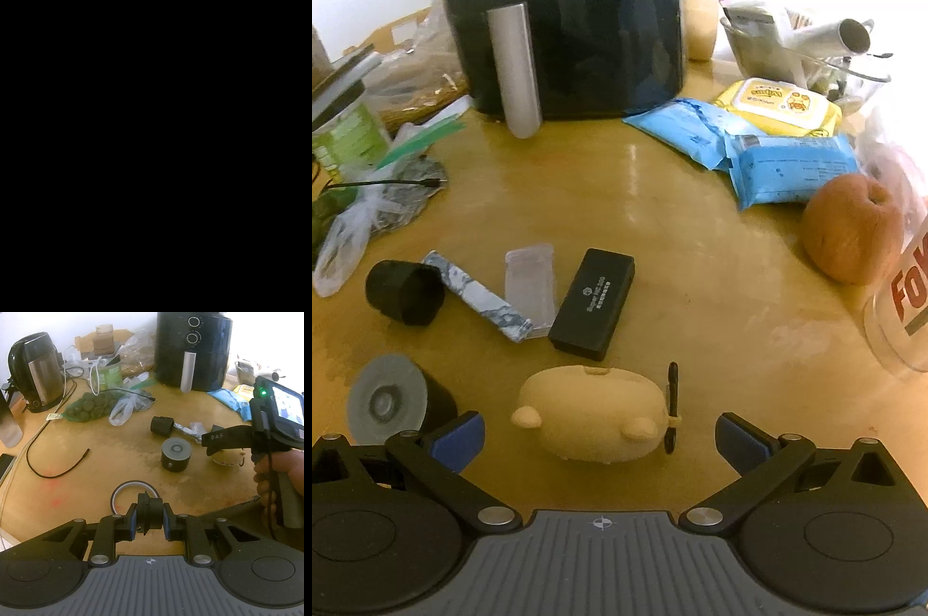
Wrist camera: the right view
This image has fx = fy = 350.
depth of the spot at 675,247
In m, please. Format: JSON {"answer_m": 0.244}
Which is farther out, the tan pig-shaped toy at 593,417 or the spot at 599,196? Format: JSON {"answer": "spot at 599,196"}
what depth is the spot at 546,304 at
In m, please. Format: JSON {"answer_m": 0.215}
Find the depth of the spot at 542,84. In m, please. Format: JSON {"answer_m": 0.301}
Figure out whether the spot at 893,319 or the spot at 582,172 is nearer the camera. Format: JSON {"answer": "spot at 893,319"}
